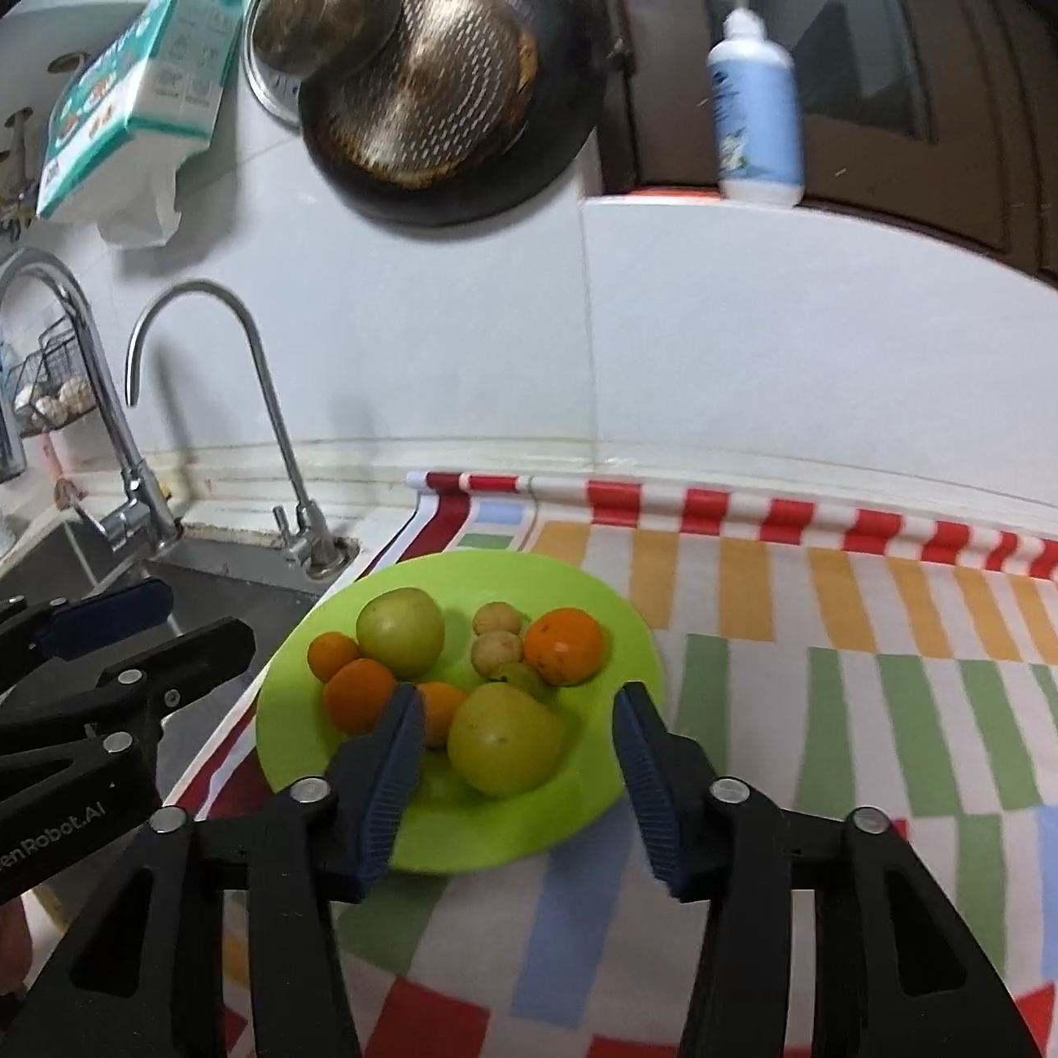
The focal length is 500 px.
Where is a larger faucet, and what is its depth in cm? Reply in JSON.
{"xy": [142, 490], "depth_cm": 45.5}
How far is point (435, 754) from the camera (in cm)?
23.5
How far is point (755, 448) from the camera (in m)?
0.343
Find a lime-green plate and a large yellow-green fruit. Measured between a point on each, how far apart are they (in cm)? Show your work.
Lime-green plate: pixel (454, 828), depth ≈ 19.2 cm
Large yellow-green fruit: pixel (400, 626), depth ≈ 25.9 cm
Offset in the image plane ≈ 8.7 cm
Depth offset = 25.9 - 19.2 = 6.7 cm
Straight-line distance = sqrt(offset in the image plane^2 + depth offset^2) = sqrt(8.7^2 + 6.7^2) = 11.0 cm
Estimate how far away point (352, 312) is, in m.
0.371
